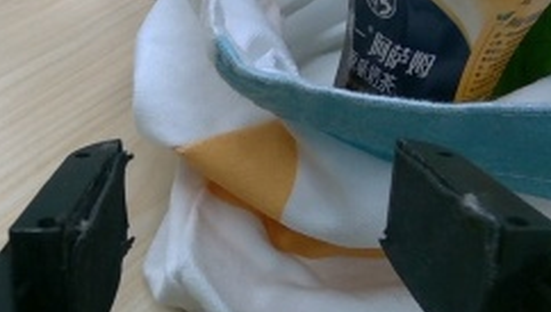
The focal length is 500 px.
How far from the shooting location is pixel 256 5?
0.17 m

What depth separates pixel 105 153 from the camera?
9.3 centimetres

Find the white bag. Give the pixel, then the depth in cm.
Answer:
(249, 242), 17.7 cm

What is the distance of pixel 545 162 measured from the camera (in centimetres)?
12.2

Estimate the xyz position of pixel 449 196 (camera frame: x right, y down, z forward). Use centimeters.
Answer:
(2.6, 0.6, 7.9)

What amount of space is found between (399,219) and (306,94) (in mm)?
38

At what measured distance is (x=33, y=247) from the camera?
0.07 meters

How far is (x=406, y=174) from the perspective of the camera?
0.10 m

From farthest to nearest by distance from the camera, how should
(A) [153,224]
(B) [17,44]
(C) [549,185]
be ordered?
1. (B) [17,44]
2. (A) [153,224]
3. (C) [549,185]

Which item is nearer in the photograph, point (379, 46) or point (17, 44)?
point (379, 46)

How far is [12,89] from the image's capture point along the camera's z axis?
0.826ft

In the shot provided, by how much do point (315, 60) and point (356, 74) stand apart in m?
0.11

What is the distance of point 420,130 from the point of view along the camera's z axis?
0.331ft

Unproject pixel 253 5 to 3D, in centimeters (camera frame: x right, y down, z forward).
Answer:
(-0.8, -5.2, 17.1)

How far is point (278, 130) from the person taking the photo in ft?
0.53

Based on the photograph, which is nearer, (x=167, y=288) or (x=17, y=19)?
(x=167, y=288)

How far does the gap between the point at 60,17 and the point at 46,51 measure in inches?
1.38

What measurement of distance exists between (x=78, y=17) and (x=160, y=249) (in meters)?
0.19
